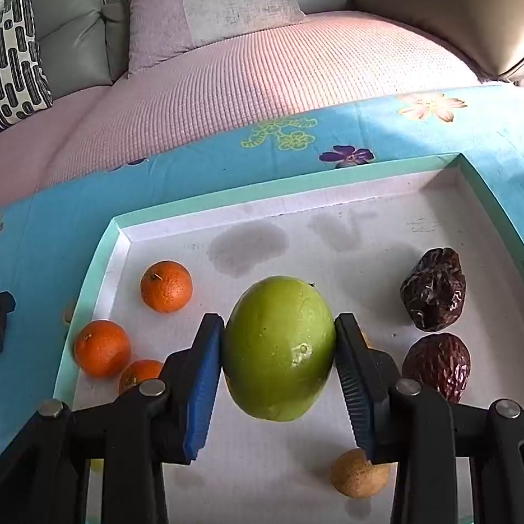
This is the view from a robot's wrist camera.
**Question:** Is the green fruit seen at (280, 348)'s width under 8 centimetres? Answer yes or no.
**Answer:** yes

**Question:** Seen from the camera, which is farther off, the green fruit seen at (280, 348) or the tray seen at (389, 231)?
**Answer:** the tray

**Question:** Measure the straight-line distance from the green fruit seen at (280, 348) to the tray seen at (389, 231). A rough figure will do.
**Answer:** roughly 16 centimetres

